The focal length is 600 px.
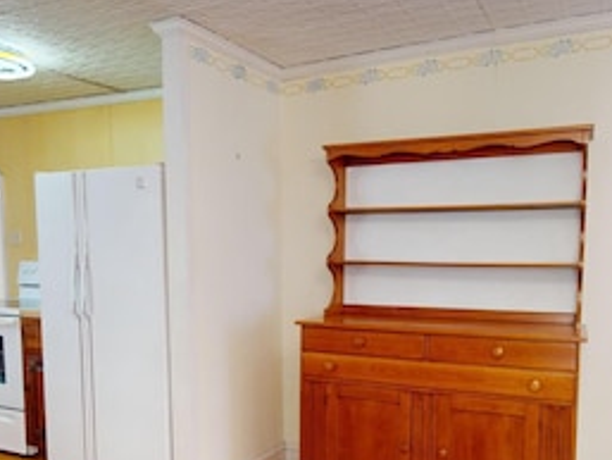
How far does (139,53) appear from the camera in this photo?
3.52m

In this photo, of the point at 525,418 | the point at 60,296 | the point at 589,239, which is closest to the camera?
the point at 525,418

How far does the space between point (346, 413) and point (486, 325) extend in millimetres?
804

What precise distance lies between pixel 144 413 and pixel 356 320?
1.19 m

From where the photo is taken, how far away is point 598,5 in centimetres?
267

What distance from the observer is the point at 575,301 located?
2.76m

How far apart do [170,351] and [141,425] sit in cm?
44

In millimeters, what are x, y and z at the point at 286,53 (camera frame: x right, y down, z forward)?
(-85, -908, 3321)

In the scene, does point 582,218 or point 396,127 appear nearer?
point 582,218

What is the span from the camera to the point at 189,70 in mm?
2943

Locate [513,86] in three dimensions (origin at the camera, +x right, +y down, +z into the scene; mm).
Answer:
(1026, -681, 2971)

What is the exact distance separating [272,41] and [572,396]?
220 cm

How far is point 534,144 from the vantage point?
2732 mm

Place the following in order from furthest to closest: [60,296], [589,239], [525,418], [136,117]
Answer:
[136,117] > [60,296] > [589,239] > [525,418]

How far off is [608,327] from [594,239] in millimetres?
422

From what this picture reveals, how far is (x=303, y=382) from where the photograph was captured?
2791 millimetres

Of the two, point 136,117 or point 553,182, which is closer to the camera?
point 553,182

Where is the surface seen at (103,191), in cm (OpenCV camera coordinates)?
(-101, -17, 314)

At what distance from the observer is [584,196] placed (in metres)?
2.73

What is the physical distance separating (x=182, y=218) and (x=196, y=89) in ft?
2.02

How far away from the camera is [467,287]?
3029 mm

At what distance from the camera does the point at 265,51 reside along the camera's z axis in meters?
3.29
